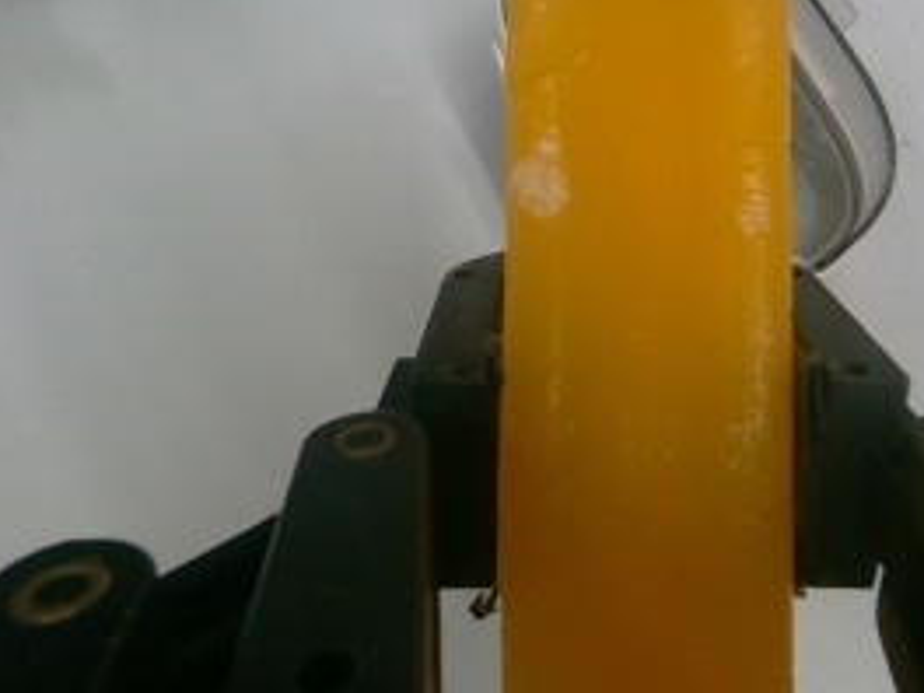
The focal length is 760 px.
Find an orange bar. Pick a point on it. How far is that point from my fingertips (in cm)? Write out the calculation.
Where the fingertips would meet: pixel (618, 316), depth ≈ 11.2 cm
Orange bar: pixel (645, 456), depth ≈ 7.6 cm
Forward = object depth − fingertip depth = 7.6 − 11.2 = -3.6 cm
Right of the fingertips ≈ 0.0 cm
Down from the fingertips ≈ 1.2 cm
Distance = √(forward² + right² + down²) = √((-3.6)² + 0.0² + 1.2²) = 3.8 cm
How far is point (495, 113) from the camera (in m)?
0.264
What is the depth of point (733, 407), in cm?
7.6
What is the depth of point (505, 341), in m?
0.079
